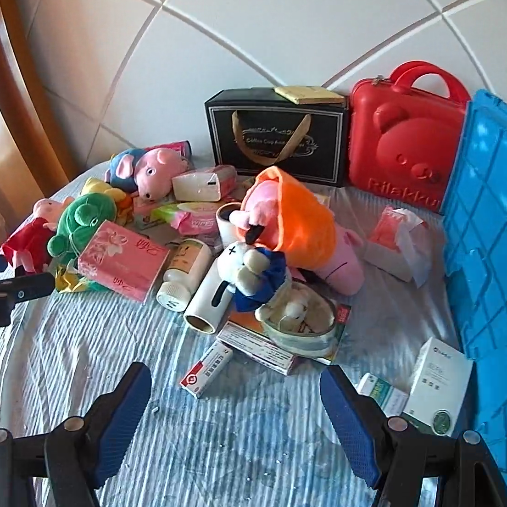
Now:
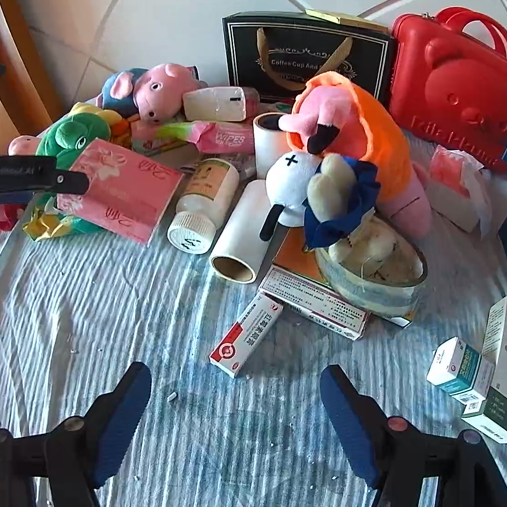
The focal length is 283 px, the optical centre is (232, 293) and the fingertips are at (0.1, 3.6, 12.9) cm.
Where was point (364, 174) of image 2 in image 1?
[276, 261]
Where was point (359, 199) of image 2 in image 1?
[268, 281]
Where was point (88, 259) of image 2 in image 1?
[100, 311]
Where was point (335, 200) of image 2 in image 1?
[253, 282]
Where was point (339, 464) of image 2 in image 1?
[270, 464]
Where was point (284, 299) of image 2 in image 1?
[233, 345]
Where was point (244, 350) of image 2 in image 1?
[203, 379]
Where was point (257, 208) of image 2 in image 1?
[215, 281]
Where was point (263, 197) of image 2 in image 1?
[217, 274]
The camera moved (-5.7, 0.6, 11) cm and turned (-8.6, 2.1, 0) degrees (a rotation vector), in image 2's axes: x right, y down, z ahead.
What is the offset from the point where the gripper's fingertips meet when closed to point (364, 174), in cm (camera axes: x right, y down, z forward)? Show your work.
Match in image 1: (276, 261)
Lens distortion: too large to triangulate
Depth ≈ 16.3 cm
Right of the camera ≈ 8.9 cm
Down from the camera ≈ -8.0 cm
From the fingertips = (right, down, depth) - fingertips = (8.9, -8.0, 16.3) - (0.1, 3.6, 12.9) = (8.8, -11.6, 3.4) cm
Is that point where the fingertips would close? no
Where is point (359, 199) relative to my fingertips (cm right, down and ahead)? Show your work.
Match in image 1: (268, 281)
Lens distortion: too large to triangulate
Depth ≈ 16.5 cm
Right of the camera ≈ 8.3 cm
Down from the camera ≈ -6.2 cm
From the fingertips = (right, down, depth) - fingertips = (8.3, -6.2, 16.5) - (0.1, 3.6, 12.9) = (8.2, -9.8, 3.6) cm
Is that point where the fingertips would close? no
